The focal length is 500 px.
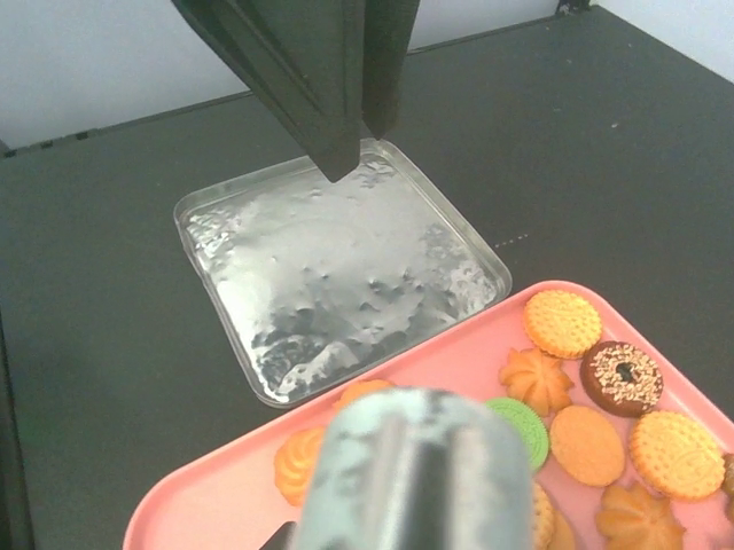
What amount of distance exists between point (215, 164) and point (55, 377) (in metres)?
0.20

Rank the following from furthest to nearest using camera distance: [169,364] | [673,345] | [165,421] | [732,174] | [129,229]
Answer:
[732,174], [129,229], [673,345], [169,364], [165,421]

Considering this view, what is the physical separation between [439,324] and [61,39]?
40.2cm

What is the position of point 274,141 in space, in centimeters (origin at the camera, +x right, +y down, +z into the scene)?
(-7.9, -11.5, 42.6)

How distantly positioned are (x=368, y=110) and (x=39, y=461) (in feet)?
0.80

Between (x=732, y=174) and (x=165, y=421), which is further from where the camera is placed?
(x=732, y=174)

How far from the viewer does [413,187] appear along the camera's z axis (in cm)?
39.3

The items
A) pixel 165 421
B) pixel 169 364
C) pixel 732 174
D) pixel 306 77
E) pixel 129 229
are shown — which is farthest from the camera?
pixel 732 174

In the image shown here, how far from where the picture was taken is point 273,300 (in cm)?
32.1

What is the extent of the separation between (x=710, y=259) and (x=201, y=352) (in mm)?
366

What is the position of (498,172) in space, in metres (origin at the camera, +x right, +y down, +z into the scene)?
(0.110, -0.086, 0.416)

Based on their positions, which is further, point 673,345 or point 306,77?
point 673,345

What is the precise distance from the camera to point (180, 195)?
37.9 centimetres

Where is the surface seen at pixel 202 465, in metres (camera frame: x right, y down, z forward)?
(-0.082, 0.096, 0.246)

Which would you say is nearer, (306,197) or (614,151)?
(306,197)

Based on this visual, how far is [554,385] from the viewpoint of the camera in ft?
0.93

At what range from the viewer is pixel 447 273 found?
0.34m

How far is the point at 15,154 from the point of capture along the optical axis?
0.42 metres

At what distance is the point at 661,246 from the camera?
373 millimetres

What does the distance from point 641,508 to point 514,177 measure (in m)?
0.26

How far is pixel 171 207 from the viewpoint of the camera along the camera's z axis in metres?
0.37

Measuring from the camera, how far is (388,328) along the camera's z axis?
312 millimetres

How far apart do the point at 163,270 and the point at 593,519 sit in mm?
294
